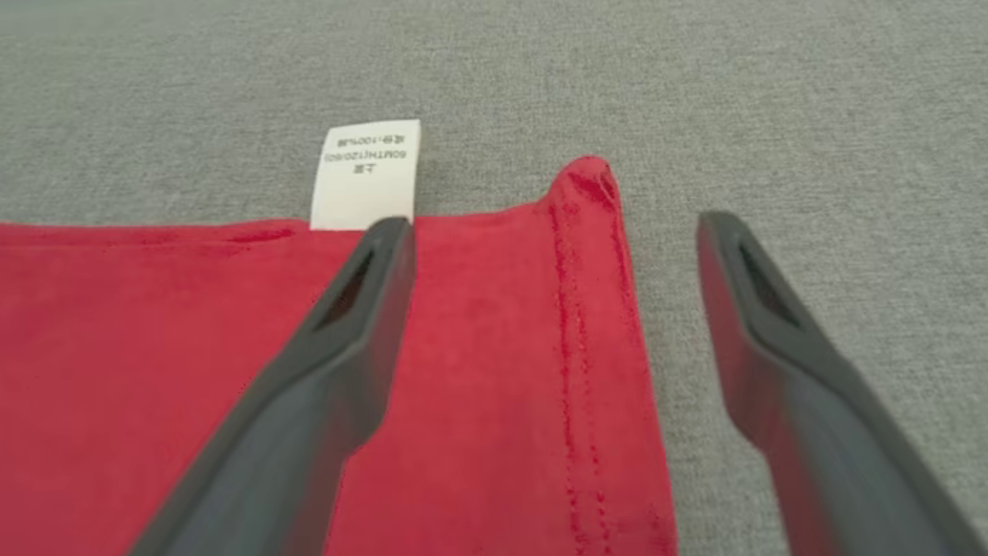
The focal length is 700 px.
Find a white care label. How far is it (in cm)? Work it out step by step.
Position in the image: (367, 176)
Edges: (315, 175), (415, 175)
Size in pixels = 415 - 315 = 100 px
Real size ≈ 2.6 cm
Depth = focal length · real size / size in pixels = 700 · 2.6 / 100 = 18.2 cm
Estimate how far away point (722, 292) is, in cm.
9.4
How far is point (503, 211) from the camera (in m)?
0.192
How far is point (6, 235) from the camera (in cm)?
18.6
